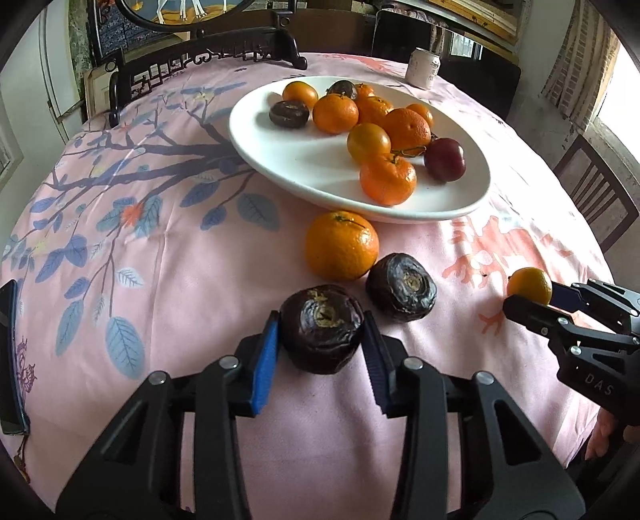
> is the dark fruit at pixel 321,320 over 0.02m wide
Yep
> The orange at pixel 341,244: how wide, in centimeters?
Close to 3.9cm.
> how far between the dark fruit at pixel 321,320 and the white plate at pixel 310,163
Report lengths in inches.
Straight line: 5.4in.
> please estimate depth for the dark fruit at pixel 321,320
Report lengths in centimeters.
The camera is 10.7cm from the dark fruit at pixel 321,320.
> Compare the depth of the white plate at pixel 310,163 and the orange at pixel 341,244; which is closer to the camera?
The orange is closer.
